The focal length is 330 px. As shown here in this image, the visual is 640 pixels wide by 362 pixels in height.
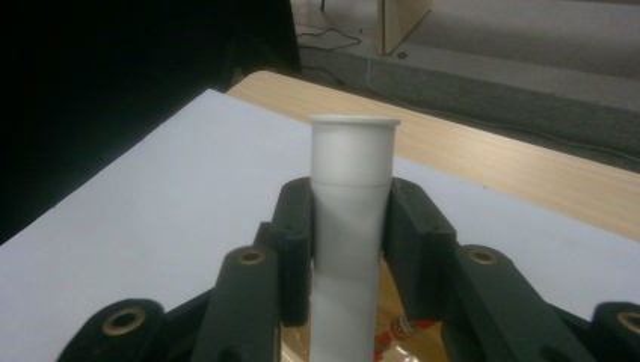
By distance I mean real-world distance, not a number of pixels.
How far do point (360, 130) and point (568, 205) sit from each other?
0.319 metres

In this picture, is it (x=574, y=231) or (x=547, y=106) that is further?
(x=547, y=106)

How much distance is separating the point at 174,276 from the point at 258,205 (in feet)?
0.330

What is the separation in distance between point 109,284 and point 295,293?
309 mm

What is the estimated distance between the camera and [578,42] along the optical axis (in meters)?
1.577

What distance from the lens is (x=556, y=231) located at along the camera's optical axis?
10.64 inches

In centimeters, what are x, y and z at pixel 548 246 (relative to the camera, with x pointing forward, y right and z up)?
(26.3, 18.5, -5.3)

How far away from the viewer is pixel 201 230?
1.068 feet

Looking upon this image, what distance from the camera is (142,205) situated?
1.180ft

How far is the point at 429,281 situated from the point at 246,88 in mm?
498

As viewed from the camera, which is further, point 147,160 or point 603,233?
point 147,160

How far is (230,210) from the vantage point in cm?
33.6

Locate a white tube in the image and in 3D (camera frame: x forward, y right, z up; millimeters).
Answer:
[350, 227], at (80, 8, -11)

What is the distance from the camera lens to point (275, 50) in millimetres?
1213

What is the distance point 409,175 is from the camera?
0.330 metres

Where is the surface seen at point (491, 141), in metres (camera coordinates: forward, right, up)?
(0.370, 0.195, 0.045)

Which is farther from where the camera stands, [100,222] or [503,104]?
[503,104]

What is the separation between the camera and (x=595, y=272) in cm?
24.5
